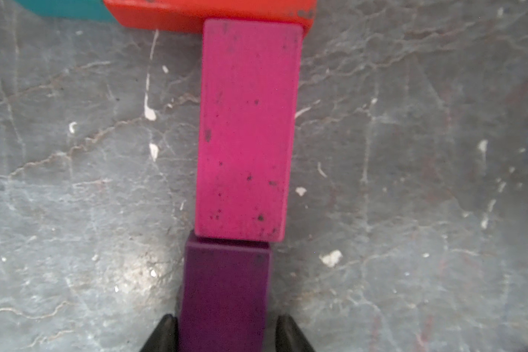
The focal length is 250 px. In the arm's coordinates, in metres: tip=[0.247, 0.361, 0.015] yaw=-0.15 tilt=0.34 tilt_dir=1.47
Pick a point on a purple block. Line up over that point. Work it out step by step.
Purple block: at (224, 280)
Going straight down, the gripper lands at: (232, 325)
Offset right in the picture ≈ -0.001 m
Offset up in the picture ≈ 0.023 m
Picture right, in the arm's axes = (cos(yaw), sin(yaw)) = (cos(-0.15), sin(-0.15)) = (0.989, -0.149)
Picture up, in the arm's axes = (-sin(yaw), cos(yaw)) = (0.149, 0.989)
Move = offset right × picture right + offset up × picture up = -0.001 × (0.989, -0.149) + 0.023 × (0.149, 0.989) = (0.002, 0.023) m
Target = tip + move = (0.247, 0.361) + (0.002, 0.023) = (0.249, 0.384) m
Length of the move = √(0.002² + 0.023²) = 0.023 m
Lined up to begin with (within 0.02 m)? 0.023 ≥ 0.02, so no
